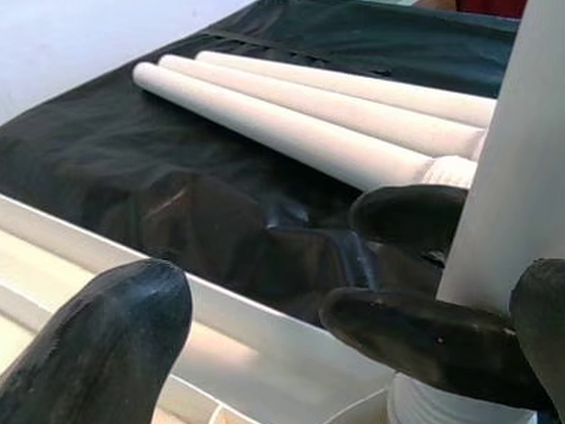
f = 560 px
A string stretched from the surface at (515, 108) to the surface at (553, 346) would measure 5.5 centimeters.
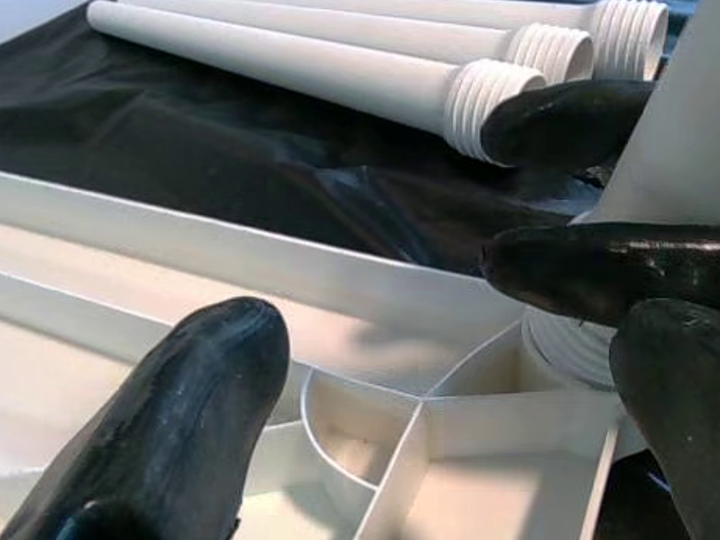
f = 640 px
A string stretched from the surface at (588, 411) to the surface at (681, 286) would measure 5.6 centimeters.
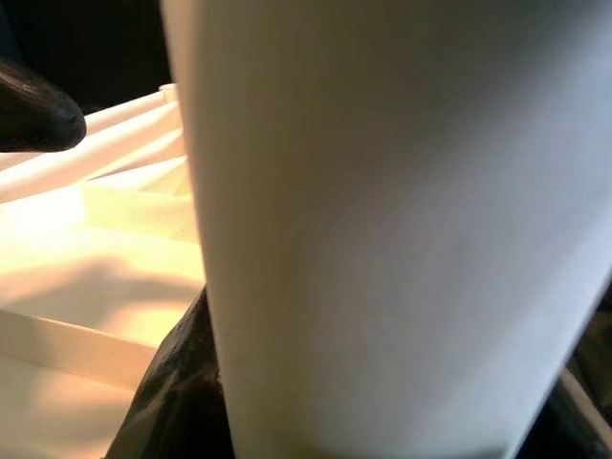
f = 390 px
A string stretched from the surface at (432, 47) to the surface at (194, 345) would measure 5.4 centimeters.
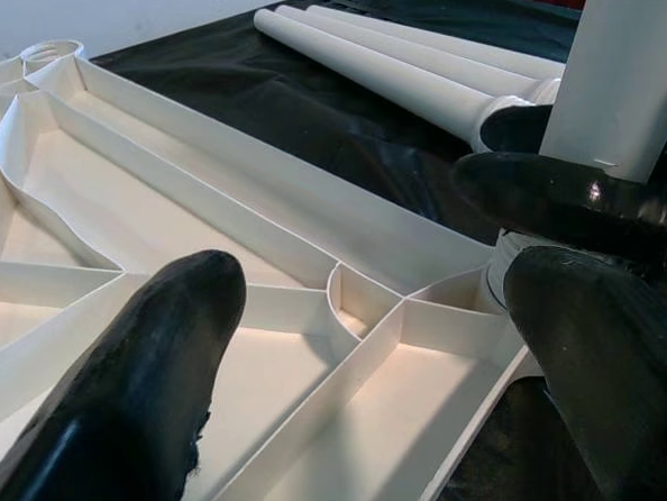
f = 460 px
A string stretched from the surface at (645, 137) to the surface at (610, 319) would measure 9.7 centimeters.
